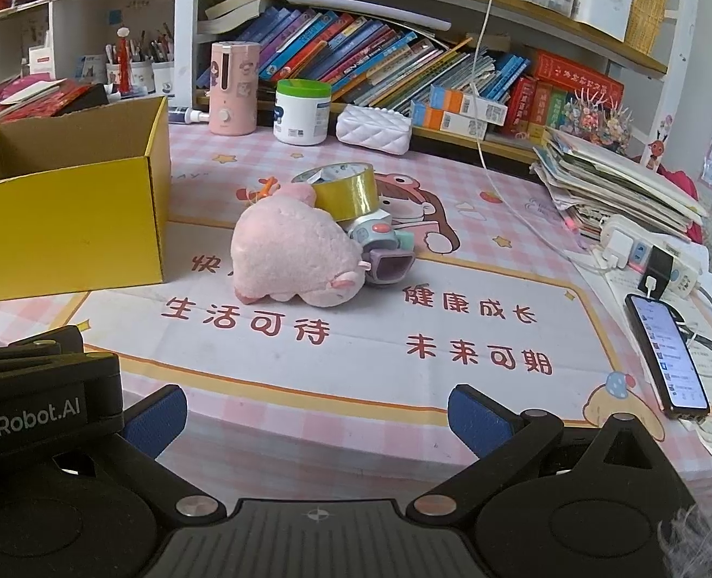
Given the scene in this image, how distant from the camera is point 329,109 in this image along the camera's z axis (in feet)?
2.115

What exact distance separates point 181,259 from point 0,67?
1215mm

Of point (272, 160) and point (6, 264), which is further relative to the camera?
point (272, 160)

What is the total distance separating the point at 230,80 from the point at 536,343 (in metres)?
0.593

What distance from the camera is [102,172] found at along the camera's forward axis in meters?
0.252

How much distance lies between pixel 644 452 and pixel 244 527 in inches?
3.35

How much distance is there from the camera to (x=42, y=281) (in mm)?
279

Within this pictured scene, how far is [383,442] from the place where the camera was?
0.827 feet

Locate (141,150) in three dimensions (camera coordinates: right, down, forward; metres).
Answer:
(-0.266, -0.177, 0.438)

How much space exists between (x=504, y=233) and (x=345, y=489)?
40.0 centimetres

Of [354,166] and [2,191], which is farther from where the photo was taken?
[354,166]

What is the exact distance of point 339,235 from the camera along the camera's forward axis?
12.38 inches

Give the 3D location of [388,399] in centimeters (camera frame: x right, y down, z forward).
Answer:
(2.4, 7.8, 28.1)

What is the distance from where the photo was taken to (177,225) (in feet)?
1.334

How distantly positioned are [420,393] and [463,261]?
0.655 ft

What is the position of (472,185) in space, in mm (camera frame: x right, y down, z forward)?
(193, -167, 631)

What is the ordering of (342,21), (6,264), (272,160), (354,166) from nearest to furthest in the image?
(6,264) → (354,166) → (272,160) → (342,21)

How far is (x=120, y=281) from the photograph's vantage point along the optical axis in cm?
31.3

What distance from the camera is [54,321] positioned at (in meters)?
0.269

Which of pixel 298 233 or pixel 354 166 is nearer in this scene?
pixel 298 233

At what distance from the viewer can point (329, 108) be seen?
64.5cm

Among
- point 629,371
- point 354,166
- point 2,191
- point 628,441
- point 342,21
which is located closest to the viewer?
point 628,441

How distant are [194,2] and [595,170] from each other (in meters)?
0.741
